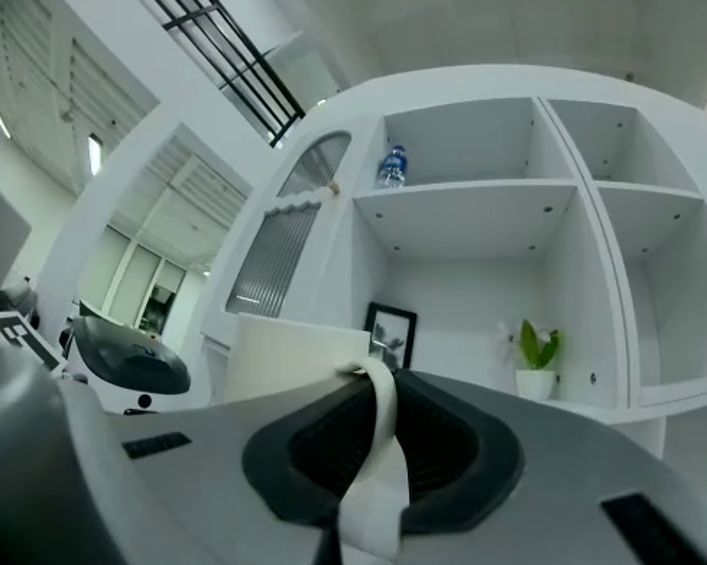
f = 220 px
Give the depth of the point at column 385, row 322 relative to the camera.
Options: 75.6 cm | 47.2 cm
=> 47.2 cm
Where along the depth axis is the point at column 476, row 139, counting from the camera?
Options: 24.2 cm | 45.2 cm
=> 45.2 cm
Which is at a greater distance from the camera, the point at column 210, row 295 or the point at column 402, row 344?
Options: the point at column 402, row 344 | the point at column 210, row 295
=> the point at column 210, row 295
